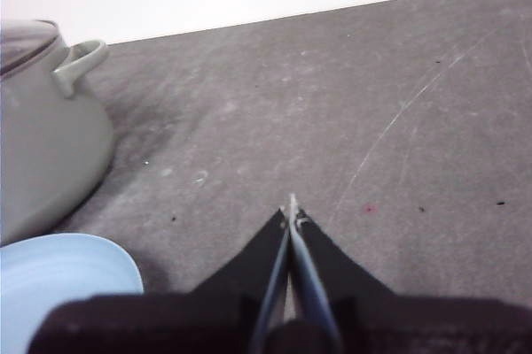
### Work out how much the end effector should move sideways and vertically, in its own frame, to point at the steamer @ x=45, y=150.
left: 18.9cm, then down: 4.8cm

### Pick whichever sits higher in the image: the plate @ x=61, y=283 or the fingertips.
the fingertips

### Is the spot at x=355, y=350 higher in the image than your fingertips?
no

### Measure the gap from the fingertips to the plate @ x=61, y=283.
~23.2cm

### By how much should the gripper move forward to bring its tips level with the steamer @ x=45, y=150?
~17.2cm

